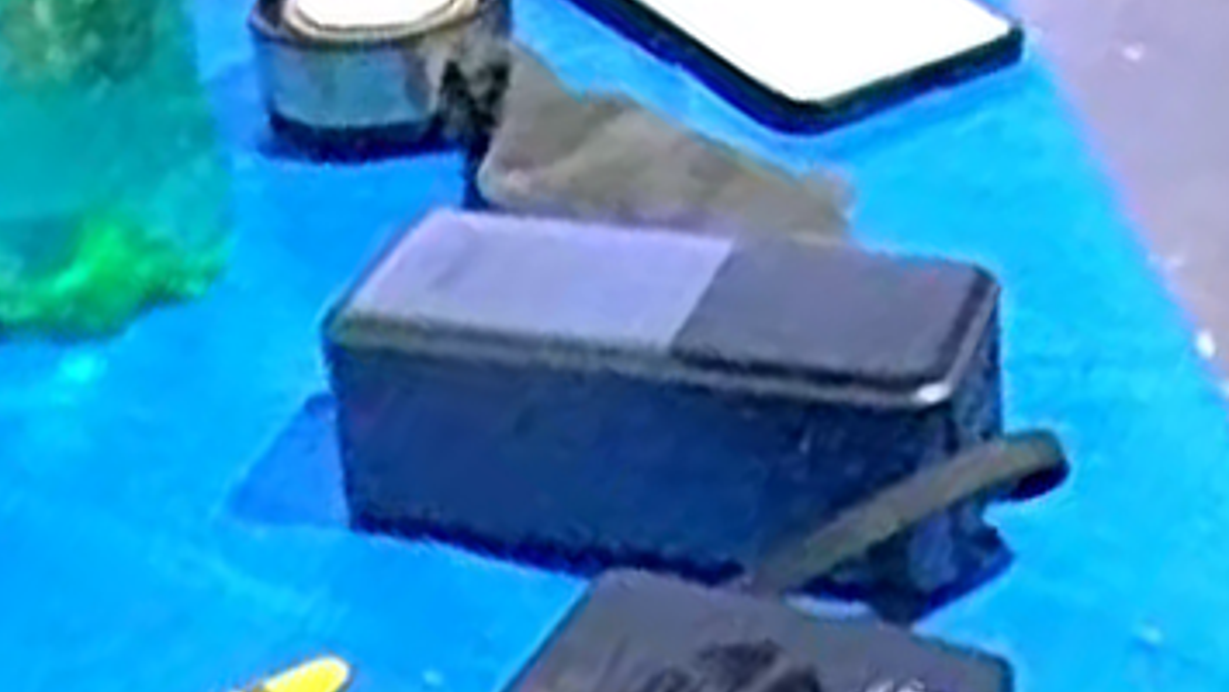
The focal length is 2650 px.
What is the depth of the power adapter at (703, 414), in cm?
55.2
